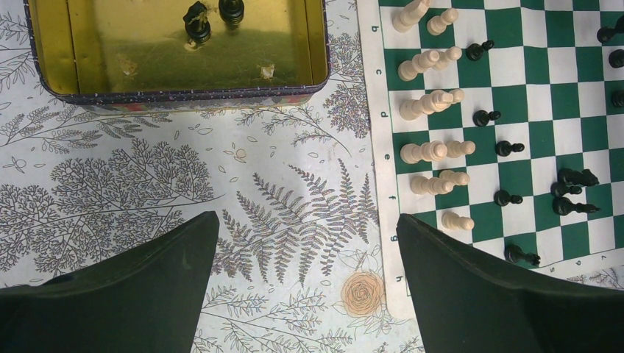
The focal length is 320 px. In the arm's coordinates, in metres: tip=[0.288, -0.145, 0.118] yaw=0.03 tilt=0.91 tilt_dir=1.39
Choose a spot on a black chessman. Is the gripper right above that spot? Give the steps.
Black chessman: at (514, 254)
Going straight down, the gripper lands at: (276, 204)
Offset right in the image ≈ 0.233 m
Offset up in the image ≈ -0.052 m
Image right, in the arm's axes = (cos(yaw), sin(yaw)) = (cos(0.03), sin(0.03)) = (1.000, 0.030)
Image up, in the arm's axes = (-sin(yaw), cos(yaw)) = (-0.030, 1.000)
Move = offset right × image right + offset up × image up = 0.233 × (1.000, 0.030) + (-0.052) × (-0.030, 1.000) = (0.235, -0.045) m
Goal = tip + move = (0.288, -0.145) + (0.235, -0.045) = (0.523, -0.190) m
Distance to move = √(0.235² + (-0.045)²) = 0.239 m
Lined up (within 0.02 m)? 0.239 ≥ 0.02, so no
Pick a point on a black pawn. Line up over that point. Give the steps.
Black pawn: at (503, 148)
Going straight down, the gripper lands at: (276, 204)
Offset right in the image ≈ 0.216 m
Offset up in the image ≈ 0.050 m
Image right, in the arm's axes = (cos(yaw), sin(yaw)) = (cos(0.03), sin(0.03)) = (1.000, 0.030)
Image up, in the arm's axes = (-sin(yaw), cos(yaw)) = (-0.030, 1.000)
Move = offset right × image right + offset up × image up = 0.216 × (1.000, 0.030) + 0.050 × (-0.030, 1.000) = (0.214, 0.056) m
Goal = tip + move = (0.288, -0.145) + (0.214, 0.056) = (0.502, -0.089) m
Distance to move = √(0.214² + 0.056²) = 0.221 m
Lined up already (within 0.02 m)? 0.221 ≥ 0.02, so no
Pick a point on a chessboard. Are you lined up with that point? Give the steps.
Chessboard: at (544, 79)
Going straight down, the gripper lands at: (276, 204)
Offset right in the image ≈ 0.273 m
Offset up in the image ≈ 0.123 m
Image right, in the arm's axes = (cos(yaw), sin(yaw)) = (cos(0.03), sin(0.03)) = (1.000, 0.030)
Image up, in the arm's axes = (-sin(yaw), cos(yaw)) = (-0.030, 1.000)
Move = offset right × image right + offset up × image up = 0.273 × (1.000, 0.030) + 0.123 × (-0.030, 1.000) = (0.269, 0.131) m
Goal = tip + move = (0.288, -0.145) + (0.269, 0.131) = (0.557, -0.014) m
Distance to move = √(0.269² + 0.131²) = 0.299 m
Lined up (within 0.02 m)? 0.299 ≥ 0.02, so no
